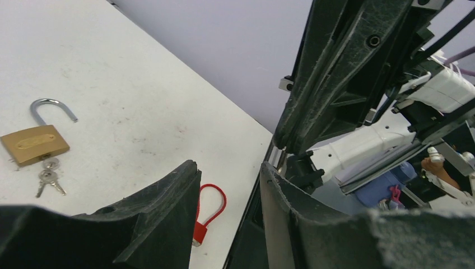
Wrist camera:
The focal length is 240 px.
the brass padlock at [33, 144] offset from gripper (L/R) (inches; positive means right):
-11.6
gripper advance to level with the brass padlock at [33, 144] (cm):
13.0
